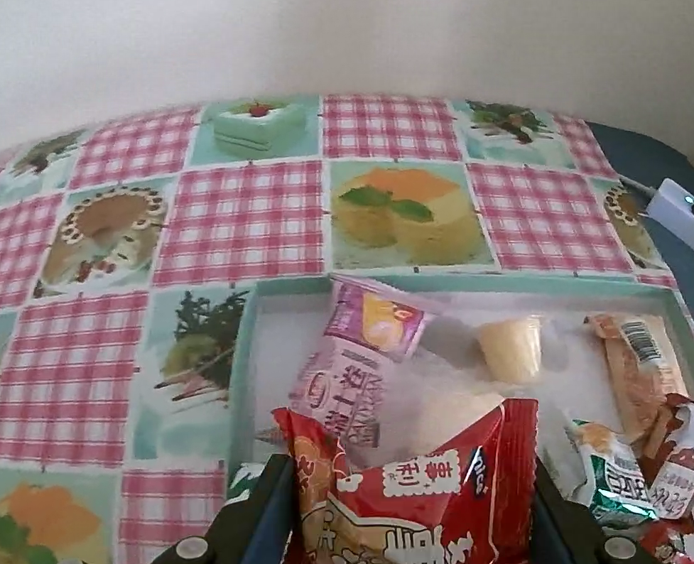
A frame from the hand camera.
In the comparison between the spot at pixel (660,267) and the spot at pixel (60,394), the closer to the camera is the spot at pixel (60,394).
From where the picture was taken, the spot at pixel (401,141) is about 0.38 m away.
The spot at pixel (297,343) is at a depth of 0.25 m.
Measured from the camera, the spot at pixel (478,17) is 0.37 m away.
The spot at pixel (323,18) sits 0.38 m from the camera.
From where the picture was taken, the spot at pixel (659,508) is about 0.16 m away.
